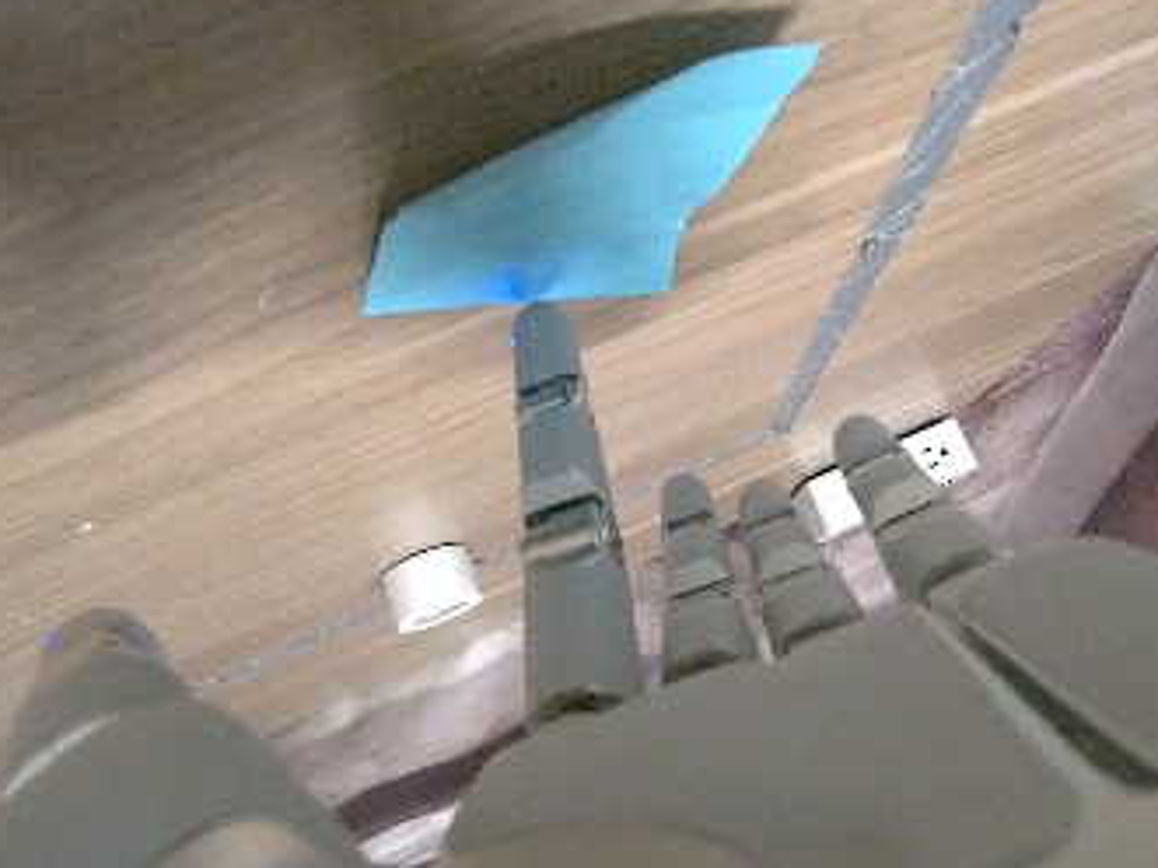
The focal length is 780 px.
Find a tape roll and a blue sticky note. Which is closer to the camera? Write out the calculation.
Tape roll: at (432, 586), depth ≈ 35.3 cm
Blue sticky note: at (582, 176), depth ≈ 15.2 cm
Compare the depths: 15.2 < 35.3
Closer to the camera: blue sticky note
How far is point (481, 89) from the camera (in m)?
0.126
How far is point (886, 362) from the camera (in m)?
0.396
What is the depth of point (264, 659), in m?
0.417
